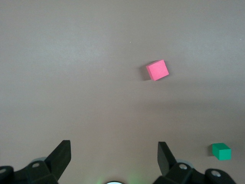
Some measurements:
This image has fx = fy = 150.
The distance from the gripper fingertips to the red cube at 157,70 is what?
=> 43 cm
